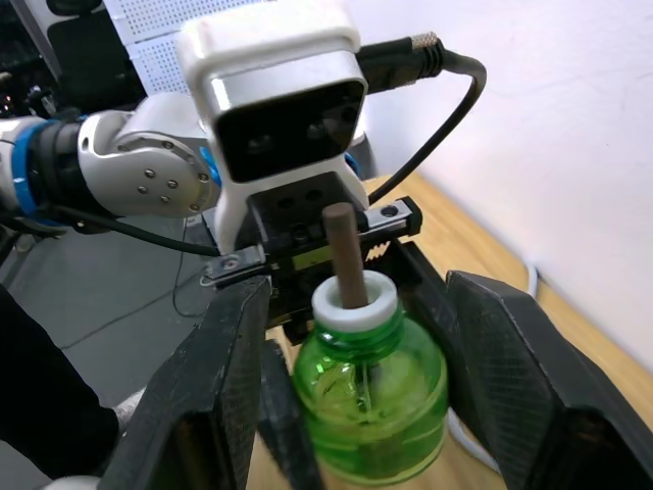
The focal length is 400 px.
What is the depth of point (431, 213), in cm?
49.2
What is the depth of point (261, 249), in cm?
12.8
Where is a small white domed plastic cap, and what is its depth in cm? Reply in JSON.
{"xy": [363, 319], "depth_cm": 10.3}
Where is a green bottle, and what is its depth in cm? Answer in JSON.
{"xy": [370, 370], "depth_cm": 10.7}
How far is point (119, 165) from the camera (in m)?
0.207
